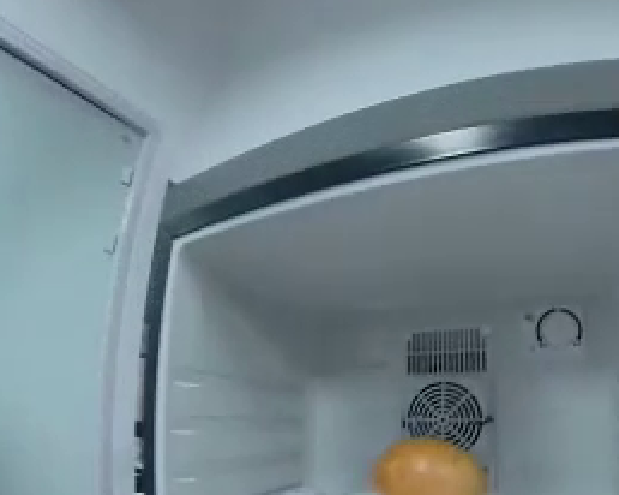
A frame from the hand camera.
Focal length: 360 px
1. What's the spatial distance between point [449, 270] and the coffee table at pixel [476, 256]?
No coffee table in view.
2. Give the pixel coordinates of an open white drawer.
Not in frame.
3. Measure how far point [361, 227] and point [293, 383] are from each other.
0.224 m.
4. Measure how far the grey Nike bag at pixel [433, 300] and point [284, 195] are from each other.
Not in frame.
5. Would you say the orange food is behind point [226, 263], depth-wise, from the camera's view?
No.
